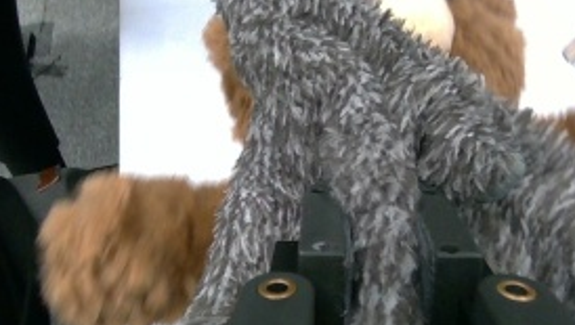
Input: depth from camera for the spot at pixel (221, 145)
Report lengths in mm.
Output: 272 mm.
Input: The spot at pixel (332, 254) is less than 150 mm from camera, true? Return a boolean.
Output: True
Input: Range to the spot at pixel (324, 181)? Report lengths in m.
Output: 0.099 m.
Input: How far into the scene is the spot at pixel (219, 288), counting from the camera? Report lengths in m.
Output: 0.091 m.
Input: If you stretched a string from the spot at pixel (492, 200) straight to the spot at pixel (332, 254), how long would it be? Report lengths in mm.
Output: 47 mm.
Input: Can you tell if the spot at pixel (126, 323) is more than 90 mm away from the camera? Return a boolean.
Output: True
